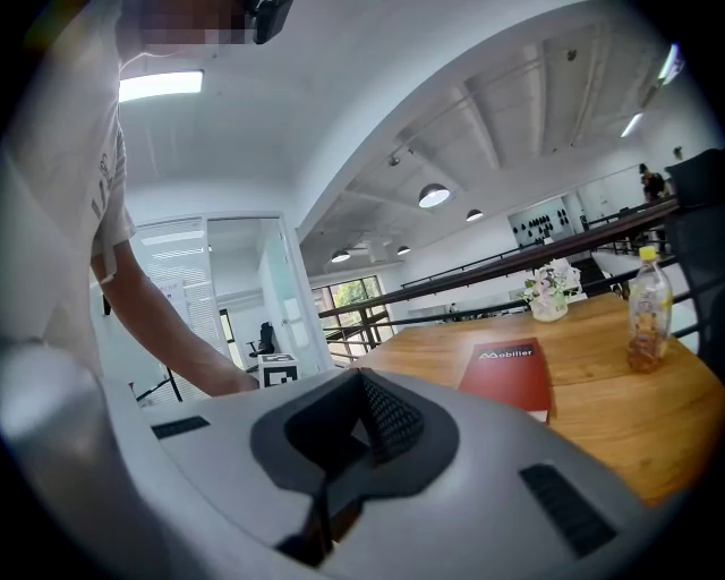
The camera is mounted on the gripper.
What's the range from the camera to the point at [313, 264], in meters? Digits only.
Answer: 5.315
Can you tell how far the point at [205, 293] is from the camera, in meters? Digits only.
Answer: 1.361
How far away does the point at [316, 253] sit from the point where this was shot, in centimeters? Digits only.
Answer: 541.2
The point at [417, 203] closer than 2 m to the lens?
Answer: nope
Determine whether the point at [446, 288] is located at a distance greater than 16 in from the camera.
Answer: yep
